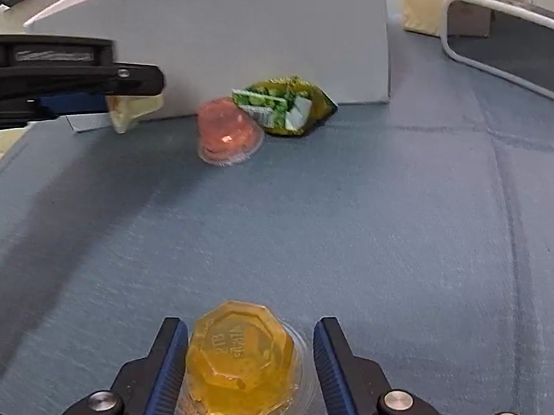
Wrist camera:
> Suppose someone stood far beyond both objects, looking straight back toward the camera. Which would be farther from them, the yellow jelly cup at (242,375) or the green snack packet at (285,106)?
the yellow jelly cup
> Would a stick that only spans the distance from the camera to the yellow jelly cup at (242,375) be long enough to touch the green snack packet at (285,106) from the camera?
no
